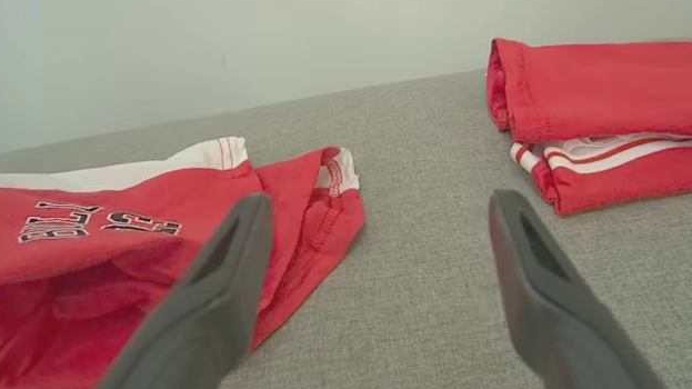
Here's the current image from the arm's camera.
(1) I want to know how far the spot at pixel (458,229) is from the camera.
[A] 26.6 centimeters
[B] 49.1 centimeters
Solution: [A]
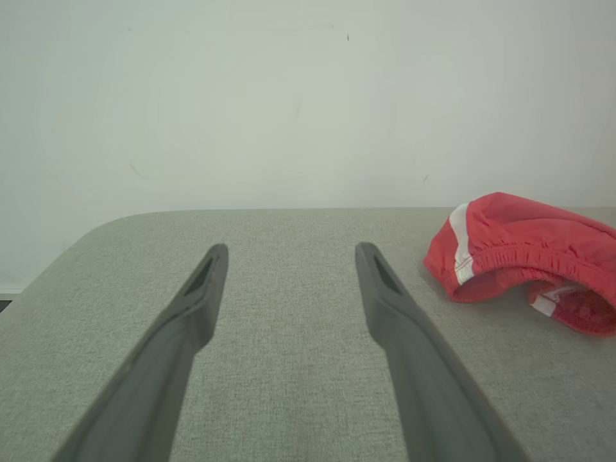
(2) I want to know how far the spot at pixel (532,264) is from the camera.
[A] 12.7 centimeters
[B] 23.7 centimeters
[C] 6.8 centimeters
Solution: [B]
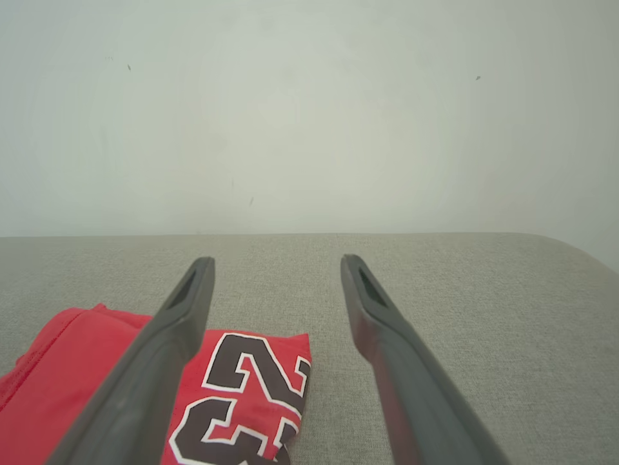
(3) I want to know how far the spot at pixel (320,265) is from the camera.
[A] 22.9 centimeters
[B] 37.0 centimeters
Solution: [B]
